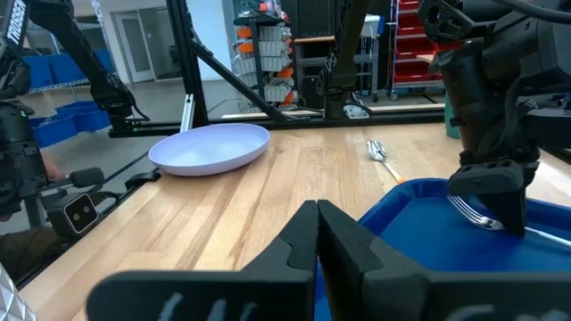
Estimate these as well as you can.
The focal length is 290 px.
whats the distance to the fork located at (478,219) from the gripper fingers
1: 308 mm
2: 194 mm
1
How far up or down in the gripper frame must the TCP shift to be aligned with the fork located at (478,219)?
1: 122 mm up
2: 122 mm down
2
